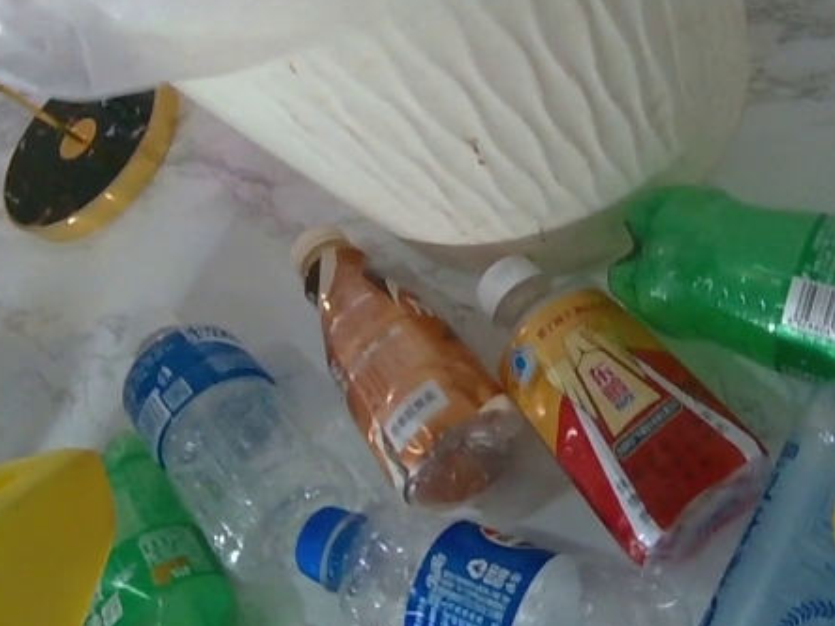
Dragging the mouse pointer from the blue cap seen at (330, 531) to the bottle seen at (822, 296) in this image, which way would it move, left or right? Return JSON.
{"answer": "right"}
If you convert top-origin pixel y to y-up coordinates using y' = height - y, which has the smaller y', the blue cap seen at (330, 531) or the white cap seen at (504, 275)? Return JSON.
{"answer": "the blue cap"}
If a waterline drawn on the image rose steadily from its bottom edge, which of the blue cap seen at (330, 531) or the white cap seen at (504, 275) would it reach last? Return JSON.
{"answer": "the white cap"}
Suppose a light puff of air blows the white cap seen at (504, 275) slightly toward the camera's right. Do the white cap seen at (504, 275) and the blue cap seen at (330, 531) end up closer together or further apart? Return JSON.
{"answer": "further apart"}
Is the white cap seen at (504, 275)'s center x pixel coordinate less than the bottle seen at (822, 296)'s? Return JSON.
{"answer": "yes"}
